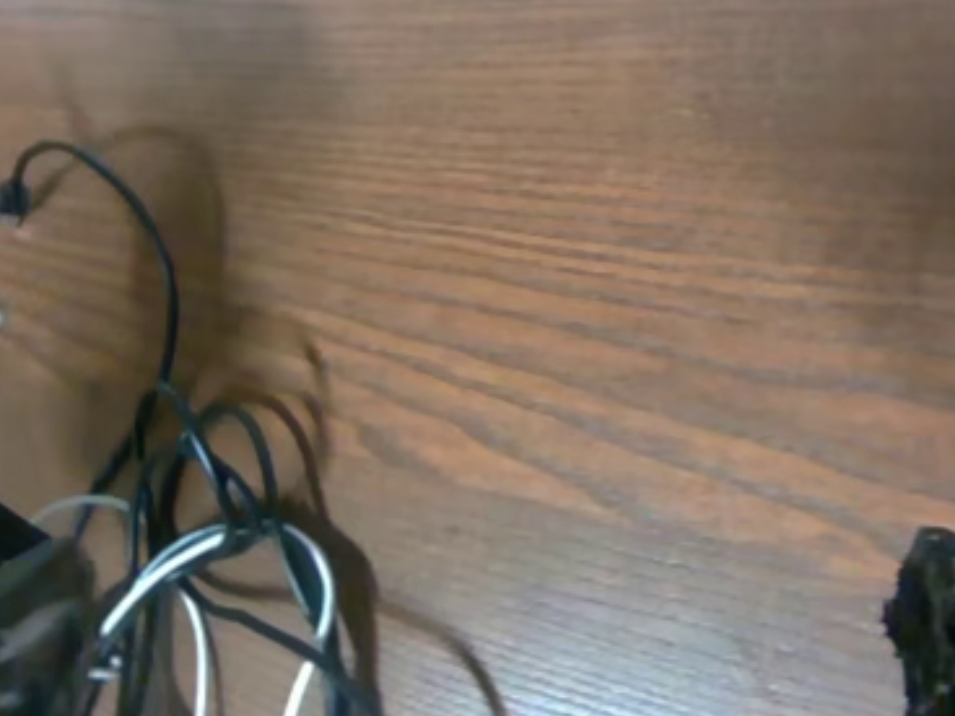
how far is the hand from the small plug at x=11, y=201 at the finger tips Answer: Distance is 42.2 cm.
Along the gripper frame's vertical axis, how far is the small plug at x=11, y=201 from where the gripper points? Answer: The gripper should go 5.3 cm down.
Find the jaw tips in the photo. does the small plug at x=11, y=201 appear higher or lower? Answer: In the photo, the small plug at x=11, y=201 appears higher than the jaw tips.
